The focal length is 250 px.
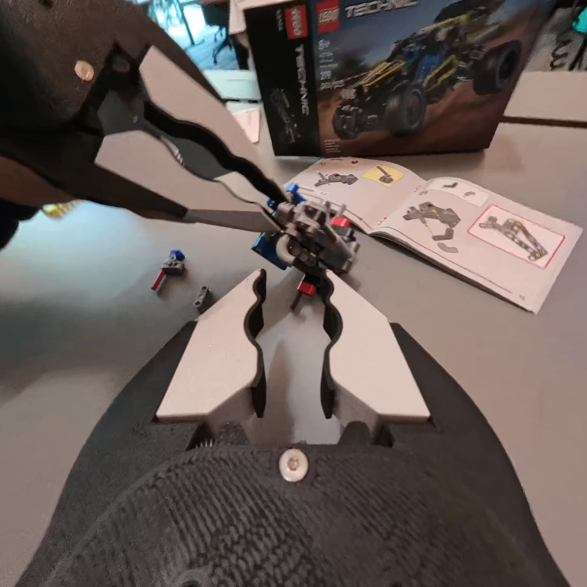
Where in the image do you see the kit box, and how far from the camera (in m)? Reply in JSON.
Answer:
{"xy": [397, 79], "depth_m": 0.245}

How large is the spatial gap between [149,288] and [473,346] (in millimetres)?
272

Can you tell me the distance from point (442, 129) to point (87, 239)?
434 mm

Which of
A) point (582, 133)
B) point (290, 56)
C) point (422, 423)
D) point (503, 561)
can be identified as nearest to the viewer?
point (503, 561)

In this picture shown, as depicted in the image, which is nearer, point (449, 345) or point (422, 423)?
point (422, 423)

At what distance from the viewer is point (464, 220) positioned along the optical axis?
218 millimetres

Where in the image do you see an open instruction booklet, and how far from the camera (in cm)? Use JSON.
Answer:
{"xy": [444, 222], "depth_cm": 21.9}

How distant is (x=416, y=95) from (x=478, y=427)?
0.32 metres

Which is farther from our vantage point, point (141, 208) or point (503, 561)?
point (141, 208)

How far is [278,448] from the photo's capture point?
52 mm

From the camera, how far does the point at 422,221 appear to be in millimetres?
221

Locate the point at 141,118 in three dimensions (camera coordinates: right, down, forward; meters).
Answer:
(-0.080, -0.093, 0.130)

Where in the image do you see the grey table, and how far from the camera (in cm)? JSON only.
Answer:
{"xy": [95, 317], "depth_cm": 22.7}

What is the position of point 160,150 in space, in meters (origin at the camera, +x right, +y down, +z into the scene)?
(-0.066, -0.070, 0.121)

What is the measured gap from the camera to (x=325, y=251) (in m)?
0.18

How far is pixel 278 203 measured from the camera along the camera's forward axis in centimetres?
17.3

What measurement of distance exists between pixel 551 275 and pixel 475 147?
0.18 m

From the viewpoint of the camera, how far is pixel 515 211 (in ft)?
0.72

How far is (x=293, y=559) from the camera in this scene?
3.9 centimetres

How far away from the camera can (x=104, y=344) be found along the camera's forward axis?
8.21 inches

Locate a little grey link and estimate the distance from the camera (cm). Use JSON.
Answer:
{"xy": [201, 295], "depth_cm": 21.7}
